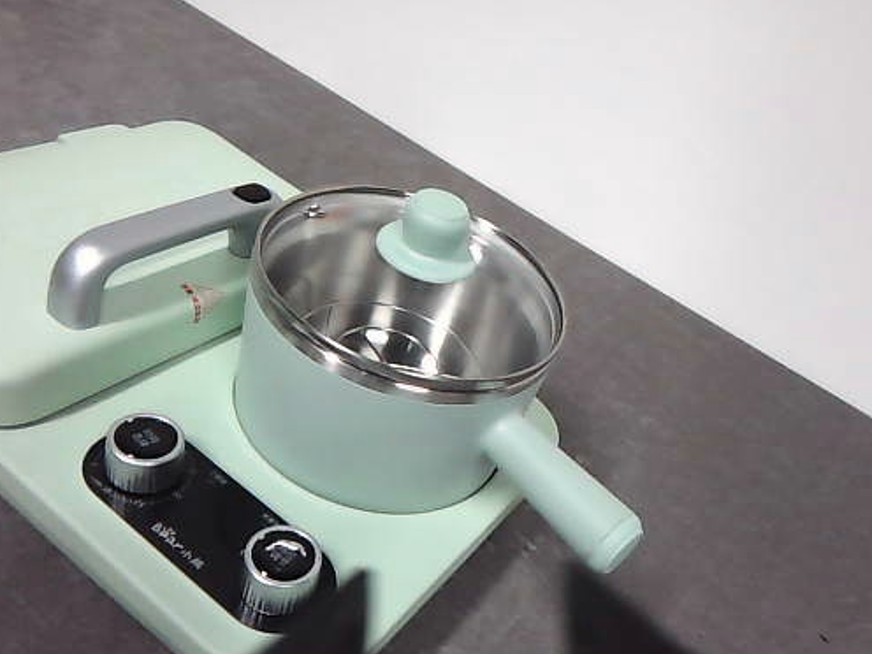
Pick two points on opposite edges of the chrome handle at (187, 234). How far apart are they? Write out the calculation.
Physical size: about 12.9 cm
Opposite edges: (48, 297), (274, 196)
Apparent size = sqrt((274 - 48)^2 + (297 - 196)^2) = 248 px
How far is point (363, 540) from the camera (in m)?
0.377
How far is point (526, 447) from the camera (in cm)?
36.9
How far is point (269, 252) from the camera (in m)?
0.378
